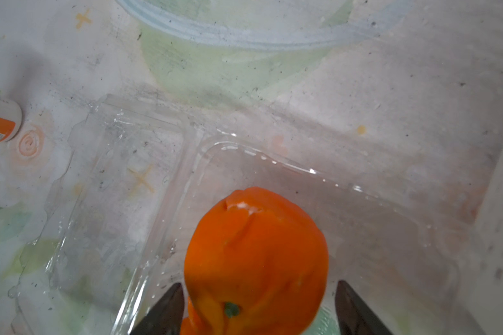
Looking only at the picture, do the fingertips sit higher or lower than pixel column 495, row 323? The fingertips are higher in the picture.
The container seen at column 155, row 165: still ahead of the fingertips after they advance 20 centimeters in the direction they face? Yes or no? No
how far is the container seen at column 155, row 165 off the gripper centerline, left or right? Taken left-right from the claw, the container seen at column 155, row 165 is located 3.4 inches to the left.
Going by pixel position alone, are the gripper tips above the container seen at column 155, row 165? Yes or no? No.
